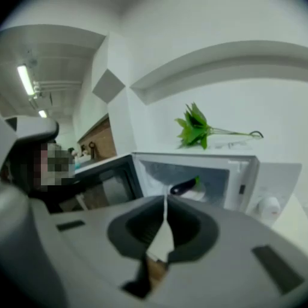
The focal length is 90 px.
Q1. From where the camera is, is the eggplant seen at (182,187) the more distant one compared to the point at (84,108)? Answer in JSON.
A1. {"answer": false}

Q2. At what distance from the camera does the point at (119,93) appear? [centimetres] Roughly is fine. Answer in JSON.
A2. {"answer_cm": 68}

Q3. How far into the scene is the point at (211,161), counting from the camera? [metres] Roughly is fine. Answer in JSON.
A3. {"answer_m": 0.15}

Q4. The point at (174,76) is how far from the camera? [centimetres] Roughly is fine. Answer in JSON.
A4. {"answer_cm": 52}

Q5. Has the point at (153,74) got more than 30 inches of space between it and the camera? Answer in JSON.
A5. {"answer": false}

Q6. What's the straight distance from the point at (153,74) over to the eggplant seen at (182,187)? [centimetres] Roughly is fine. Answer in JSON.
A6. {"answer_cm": 69}

